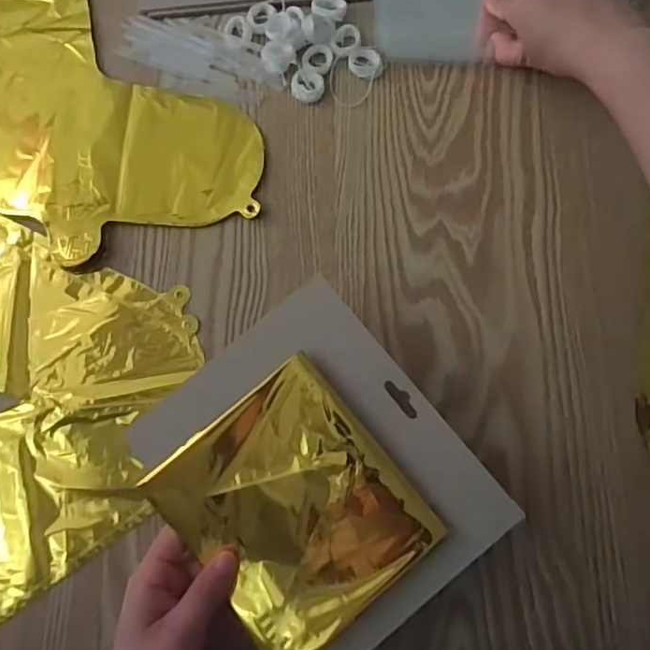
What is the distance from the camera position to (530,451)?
41.6cm

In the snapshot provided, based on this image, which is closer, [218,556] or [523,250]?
[218,556]

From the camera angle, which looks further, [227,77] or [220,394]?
[227,77]

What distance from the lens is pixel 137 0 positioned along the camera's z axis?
0.460 metres

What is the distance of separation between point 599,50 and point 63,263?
0.402 meters

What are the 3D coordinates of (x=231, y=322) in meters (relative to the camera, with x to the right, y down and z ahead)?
(-0.071, -0.003, 0.423)

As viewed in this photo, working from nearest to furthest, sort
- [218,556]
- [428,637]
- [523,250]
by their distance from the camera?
[218,556] < [428,637] < [523,250]

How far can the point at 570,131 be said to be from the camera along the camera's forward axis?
1.485 feet

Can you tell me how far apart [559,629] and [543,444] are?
119 millimetres

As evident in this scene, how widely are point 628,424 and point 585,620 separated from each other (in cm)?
13.5

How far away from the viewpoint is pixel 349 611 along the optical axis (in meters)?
0.342

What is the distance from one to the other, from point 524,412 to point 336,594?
0.600ft

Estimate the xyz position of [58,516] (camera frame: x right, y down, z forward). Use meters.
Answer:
(-0.187, 0.133, 0.396)

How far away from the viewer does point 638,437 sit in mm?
417

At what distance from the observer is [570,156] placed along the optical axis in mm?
450

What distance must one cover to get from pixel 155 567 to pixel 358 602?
12.3 centimetres

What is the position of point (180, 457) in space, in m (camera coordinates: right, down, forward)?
(-0.091, 0.082, 0.355)

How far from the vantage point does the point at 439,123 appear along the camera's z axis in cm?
45.3

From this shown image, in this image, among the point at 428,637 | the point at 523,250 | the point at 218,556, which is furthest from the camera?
the point at 523,250

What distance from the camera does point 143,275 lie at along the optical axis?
0.428 meters

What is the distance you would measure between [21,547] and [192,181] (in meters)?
0.292

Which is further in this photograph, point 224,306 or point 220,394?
point 224,306

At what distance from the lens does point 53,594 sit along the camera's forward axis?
1.284 ft
